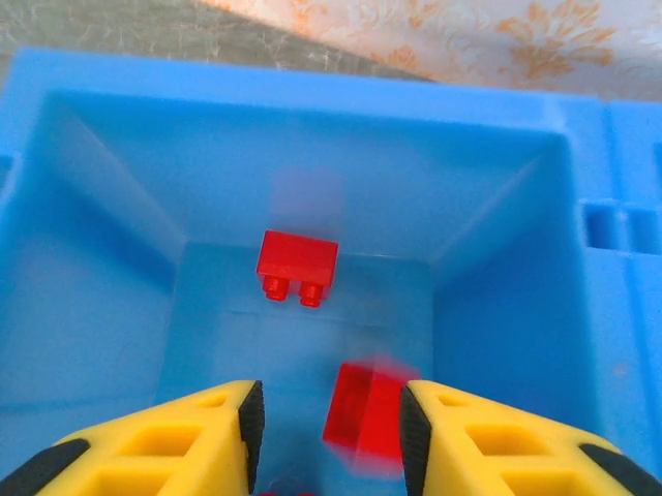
Q1. What distance is the bright blue bin near column 498, row 288 from the camera at?
A1. Roughly 5.4 inches

Q2. Which is farther out, the surface at column 80, row 142 or the surface at column 421, row 233?
A2. The surface at column 421, row 233

Q3. Depth to the surface at column 268, row 297, please.
A3. Roughly 7.4 inches

